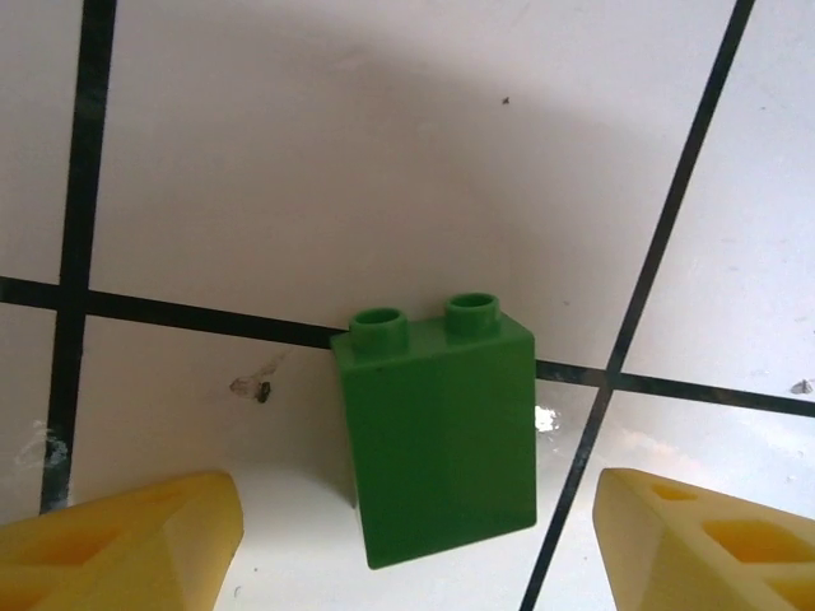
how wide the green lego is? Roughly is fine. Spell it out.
thirty-one millimetres
